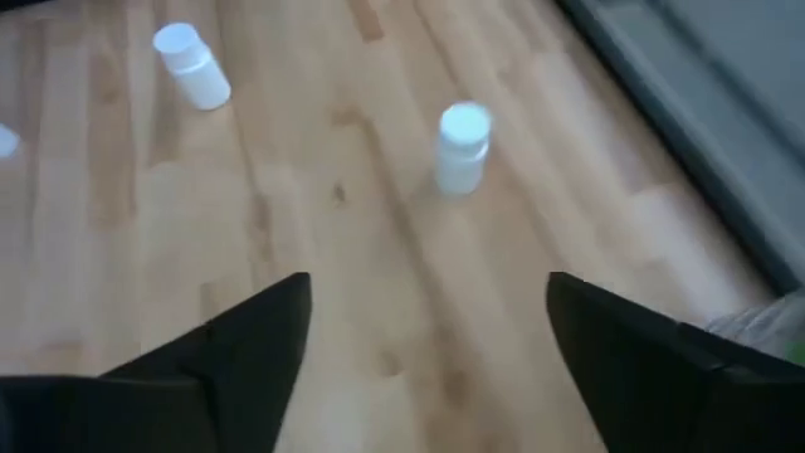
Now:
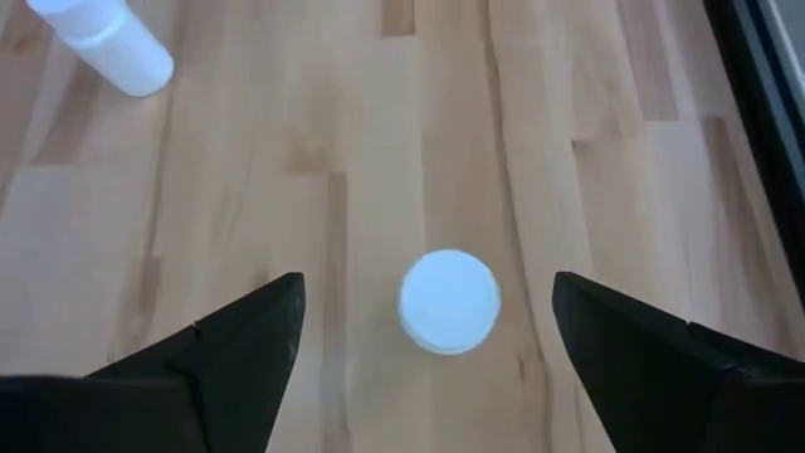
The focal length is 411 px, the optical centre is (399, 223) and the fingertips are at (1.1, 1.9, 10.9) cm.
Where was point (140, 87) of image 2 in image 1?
[212, 102]
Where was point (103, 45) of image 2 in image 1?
[200, 70]
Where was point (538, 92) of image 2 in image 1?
[470, 54]
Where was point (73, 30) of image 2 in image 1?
[182, 62]
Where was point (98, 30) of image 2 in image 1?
[198, 60]
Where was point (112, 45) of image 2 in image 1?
[204, 70]
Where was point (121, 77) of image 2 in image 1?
[202, 95]
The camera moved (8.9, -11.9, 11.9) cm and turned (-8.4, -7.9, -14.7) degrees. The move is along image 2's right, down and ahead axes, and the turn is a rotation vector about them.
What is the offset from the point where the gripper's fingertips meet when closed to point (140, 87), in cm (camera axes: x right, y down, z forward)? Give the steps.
Match in image 1: (212, 102)
Lens distortion: small
Without the rotation = (212, 102) rotated by (8.4, 7.9, 14.7) degrees = (311, 3)
Disparity in x = 311 - 140 = 171 px
Pixels from centre = 311 - 399 = -88 px
Depth = (focal length × move right - pixels from centre × move ahead) / disparity = (411 × 8.9 - (-88) × 11.9) / 171 = (3657.9 - (-1047.2)) / 171 = 4705.1 / 171 = 27.5 cm
Right of the camera ≈ -17.6 cm
Down from the camera ≈ -9.2 cm
From the fingertips = (right, down, depth) - fingertips = (-17.6, -9.2, 27.5) - (1.1, 1.9, 10.9) = (-18.7, -11.1, 16.6) cm
Would the fingertips close on that exact spot? no
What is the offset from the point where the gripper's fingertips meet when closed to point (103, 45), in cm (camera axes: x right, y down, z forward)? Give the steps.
Match in image 1: (200, 70)
Lens distortion: small
Without the rotation = (200, 70) rotated by (8.4, 7.9, 14.7) degrees = (307, -34)
Disparity in x = 307 - 103 = 204 px
Pixels from centre = 307 - 399 = -92 px
Depth = (focal length × move right - pixels from centre × move ahead) / disparity = (411 × 8.9 - (-92) × 11.9) / 204 = (3657.9 - (-1094.8)) / 204 = 4752.7 / 204 = 23.3 cm
Right of the camera ≈ -17.0 cm
Down from the camera ≈ -10.2 cm
From the fingertips = (right, down, depth) - fingertips = (-17.0, -10.2, 23.3) - (1.1, 1.9, 10.9) = (-18.1, -12.1, 12.4) cm
Would the fingertips close on that exact spot? no
